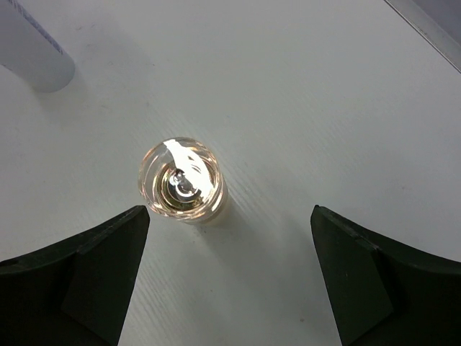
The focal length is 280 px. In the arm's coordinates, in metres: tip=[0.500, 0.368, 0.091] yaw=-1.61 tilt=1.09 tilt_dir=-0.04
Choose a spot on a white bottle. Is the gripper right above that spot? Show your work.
White bottle: pixel (31, 54)
Where the gripper would land: (229, 221)
Error right in the picture: about -0.150 m
Error up in the picture: about 0.121 m
Picture right, in the arm's axes = (cos(yaw), sin(yaw)) = (cos(-1.61), sin(-1.61)) = (-0.039, -0.999)
Picture up, in the arm's axes = (-sin(yaw), cos(yaw)) = (0.999, -0.039)
Move = error right * picture right + error up * picture up = -0.150 * (-0.039, -0.999) + 0.121 * (0.999, -0.039) = (0.127, 0.145) m
New position = tip + move = (0.500, 0.368) + (0.127, 0.145) = (0.627, 0.513) m
Length of the move = sqrt(0.127^2 + 0.145^2) = 0.193 m
Lined up (within 0.02 m)? 0.193 >= 0.02, so no
